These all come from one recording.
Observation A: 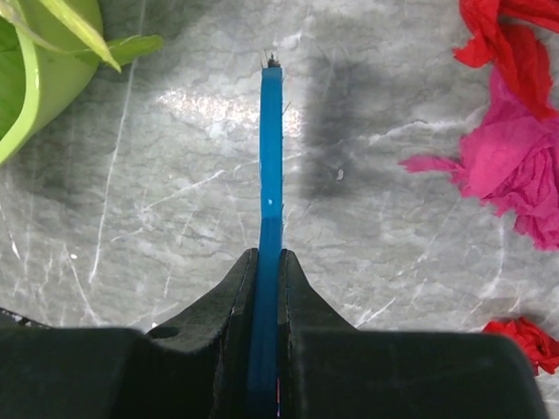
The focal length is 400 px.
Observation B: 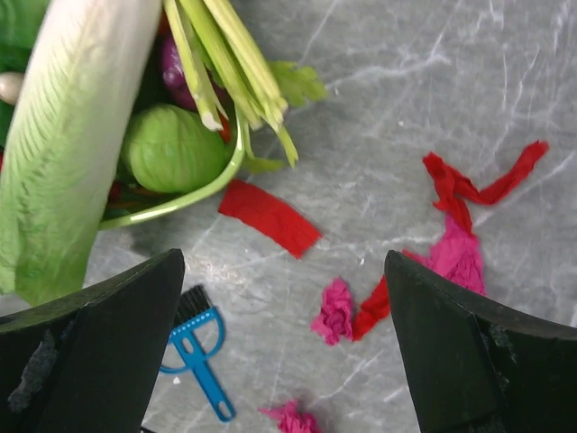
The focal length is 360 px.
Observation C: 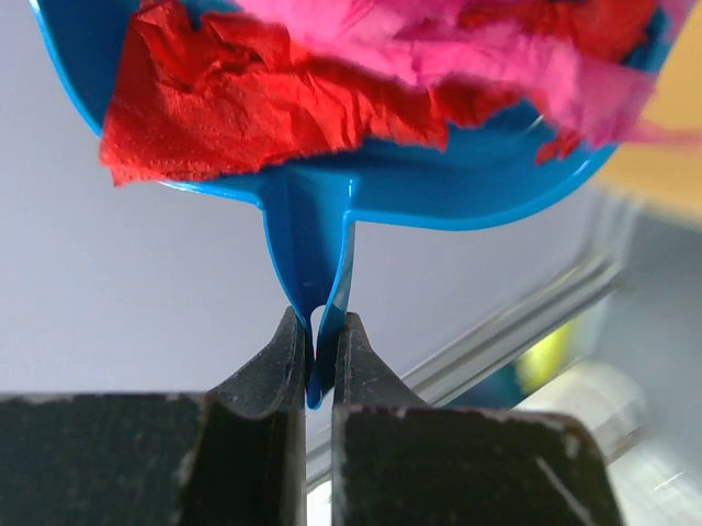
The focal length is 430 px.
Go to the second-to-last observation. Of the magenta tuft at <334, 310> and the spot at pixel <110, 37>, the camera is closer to the spot at pixel <110, 37>.
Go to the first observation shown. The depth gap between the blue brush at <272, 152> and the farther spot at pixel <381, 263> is 12.2 cm.
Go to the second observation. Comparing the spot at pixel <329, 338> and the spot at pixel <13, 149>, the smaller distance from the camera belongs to the spot at pixel <13, 149>.
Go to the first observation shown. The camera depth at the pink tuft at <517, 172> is 19.8 cm.
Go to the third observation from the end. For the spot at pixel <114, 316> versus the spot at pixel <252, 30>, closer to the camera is the spot at pixel <252, 30>.
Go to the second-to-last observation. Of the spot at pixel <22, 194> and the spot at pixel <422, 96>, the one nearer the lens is the spot at pixel <22, 194>.
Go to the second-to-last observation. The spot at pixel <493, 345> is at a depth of 6.7 cm.
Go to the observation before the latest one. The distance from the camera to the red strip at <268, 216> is 39.6 cm.
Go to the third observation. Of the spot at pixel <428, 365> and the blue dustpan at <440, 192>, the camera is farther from the spot at pixel <428, 365>.
